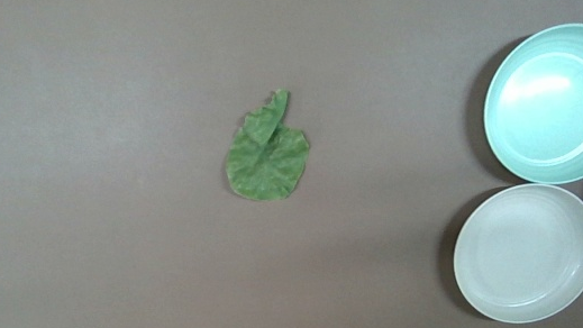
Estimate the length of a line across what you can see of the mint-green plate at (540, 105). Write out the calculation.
Physical size ≈ 18.8 cm
Opposite edges: (540, 32), (540, 182)
Size in the image = 182 - 32 = 150 px
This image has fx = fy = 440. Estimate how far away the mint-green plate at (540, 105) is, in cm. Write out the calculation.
Distance from the camera = focal length · physical size / size in the image = 440 · 18.8 / 150 = 55.1 cm
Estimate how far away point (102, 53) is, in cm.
56.8
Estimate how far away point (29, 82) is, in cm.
57.5
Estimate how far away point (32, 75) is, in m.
0.57
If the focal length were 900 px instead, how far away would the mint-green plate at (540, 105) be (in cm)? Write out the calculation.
Distance from the camera = focal length · physical size / size in the image = 900 · 18.8 / 150 = 112.8 cm
